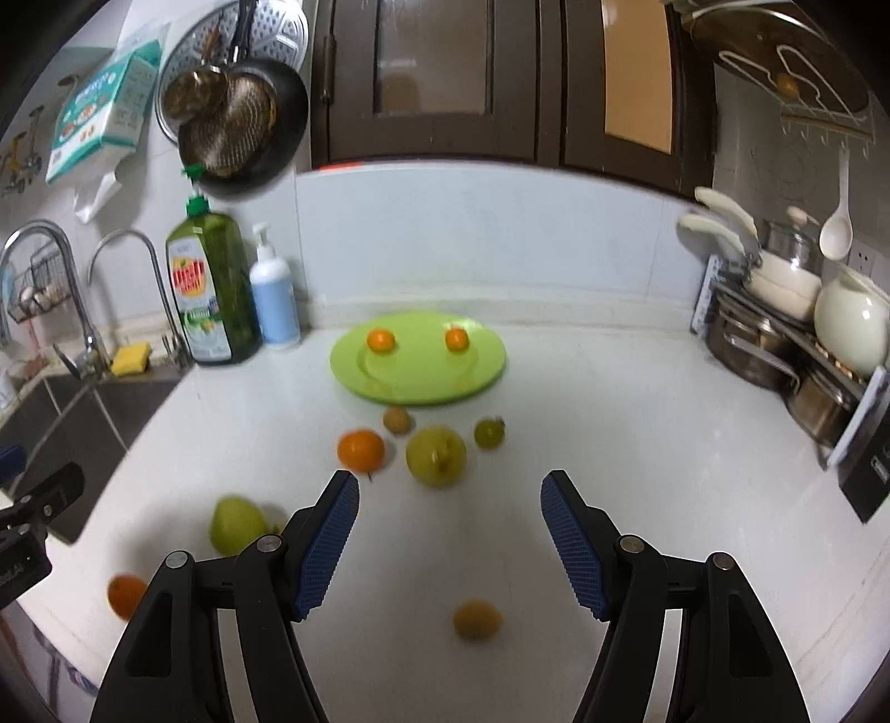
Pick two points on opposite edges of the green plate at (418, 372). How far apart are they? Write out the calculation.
Actual span ~ 21.8 cm
Opposite edges: (330, 358), (505, 358)
Span in the image = 505 - 330 = 175 px
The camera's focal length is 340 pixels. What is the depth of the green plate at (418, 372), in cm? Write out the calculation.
Depth = focal length * actual span / span in the image = 340 * 21.8 / 175 = 42.4 cm
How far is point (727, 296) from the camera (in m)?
0.43
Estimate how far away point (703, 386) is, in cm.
40.9
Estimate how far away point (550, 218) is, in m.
0.46
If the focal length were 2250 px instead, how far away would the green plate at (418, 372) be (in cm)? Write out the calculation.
Depth = focal length * actual span / span in the image = 2250 * 21.8 / 175 = 280.3 cm
